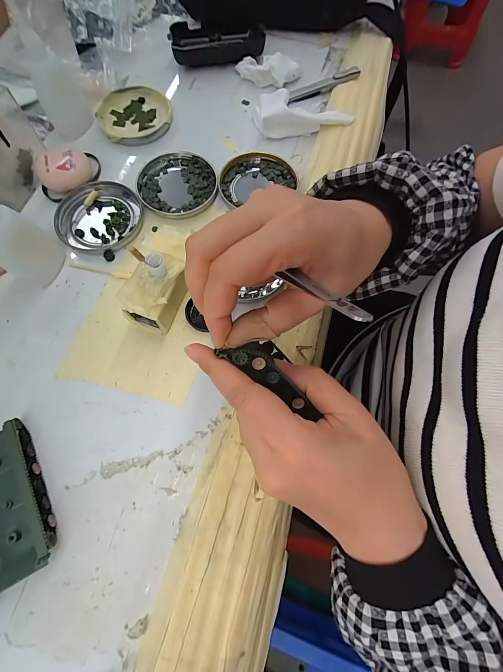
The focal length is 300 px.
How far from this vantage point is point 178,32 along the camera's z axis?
35.6 centimetres

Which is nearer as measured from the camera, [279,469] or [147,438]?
[279,469]

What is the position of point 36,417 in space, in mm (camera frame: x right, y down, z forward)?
(-165, 63, 231)

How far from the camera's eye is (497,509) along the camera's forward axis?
0.14m

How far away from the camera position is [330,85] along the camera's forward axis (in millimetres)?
351

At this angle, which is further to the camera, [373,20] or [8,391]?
[373,20]

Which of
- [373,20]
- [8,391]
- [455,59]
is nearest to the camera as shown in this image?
[8,391]

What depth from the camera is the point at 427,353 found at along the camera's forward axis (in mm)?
201

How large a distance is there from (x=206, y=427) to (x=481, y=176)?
0.32m

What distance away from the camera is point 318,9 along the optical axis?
17.45 inches

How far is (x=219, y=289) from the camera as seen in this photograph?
14.1 cm

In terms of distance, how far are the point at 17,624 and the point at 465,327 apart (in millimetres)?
336

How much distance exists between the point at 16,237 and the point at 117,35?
30.8 centimetres

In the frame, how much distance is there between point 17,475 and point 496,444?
11.74 inches

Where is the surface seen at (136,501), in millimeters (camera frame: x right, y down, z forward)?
(-83, 119, 217)

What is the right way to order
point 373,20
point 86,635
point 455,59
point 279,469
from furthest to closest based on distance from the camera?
point 455,59 > point 373,20 > point 86,635 > point 279,469

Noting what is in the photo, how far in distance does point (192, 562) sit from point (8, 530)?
4.91 inches

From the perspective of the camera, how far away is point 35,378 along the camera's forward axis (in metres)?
0.24

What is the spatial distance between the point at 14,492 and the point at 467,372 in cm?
30.2

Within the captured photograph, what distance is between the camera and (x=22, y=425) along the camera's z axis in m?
0.22

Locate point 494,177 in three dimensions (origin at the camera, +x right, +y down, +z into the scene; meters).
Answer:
(0.200, -0.131, 0.246)

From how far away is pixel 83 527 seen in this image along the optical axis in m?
0.21

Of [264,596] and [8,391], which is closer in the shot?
[264,596]
